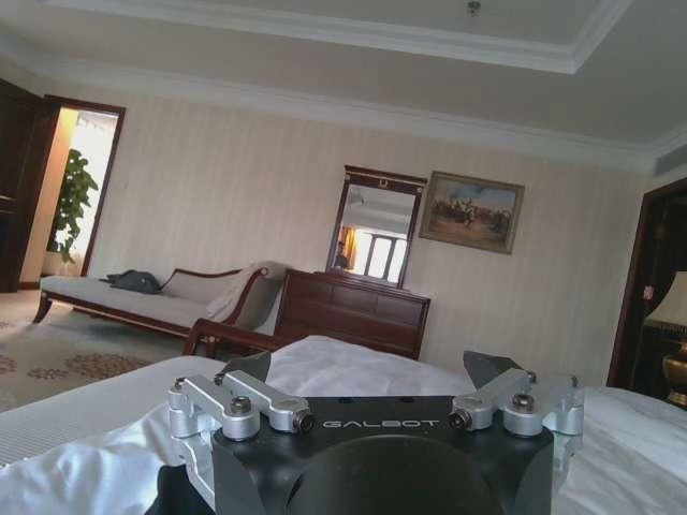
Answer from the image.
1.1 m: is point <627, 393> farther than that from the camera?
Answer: Yep
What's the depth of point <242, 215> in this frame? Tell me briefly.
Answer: Looks like 3.77 m.
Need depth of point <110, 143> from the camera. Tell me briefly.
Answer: 4.30 m.
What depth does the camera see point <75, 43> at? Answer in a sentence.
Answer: Point <75, 43> sits about 3.65 m away.
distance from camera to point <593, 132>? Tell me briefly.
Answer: Maybe 3.29 m.
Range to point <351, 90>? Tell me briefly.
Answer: Estimated at 3.45 m.
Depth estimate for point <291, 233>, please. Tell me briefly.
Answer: Estimated at 3.70 m.
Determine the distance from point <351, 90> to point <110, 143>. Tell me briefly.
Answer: Approximately 2.60 m.
